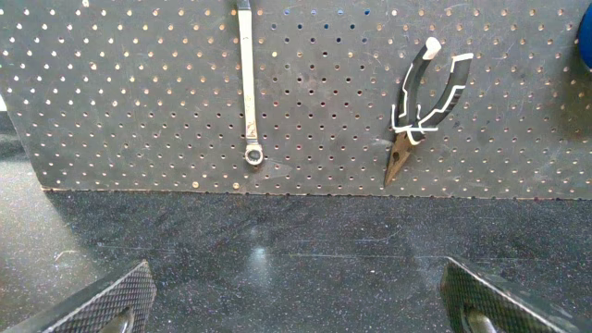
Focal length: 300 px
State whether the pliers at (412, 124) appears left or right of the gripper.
right
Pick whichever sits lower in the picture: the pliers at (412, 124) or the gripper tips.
The gripper tips
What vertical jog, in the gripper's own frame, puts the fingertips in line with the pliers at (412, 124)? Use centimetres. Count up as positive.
-3.1
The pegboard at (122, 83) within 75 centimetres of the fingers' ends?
Yep
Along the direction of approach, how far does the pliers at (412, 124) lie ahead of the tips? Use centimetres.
25.5
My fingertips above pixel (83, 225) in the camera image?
Nope
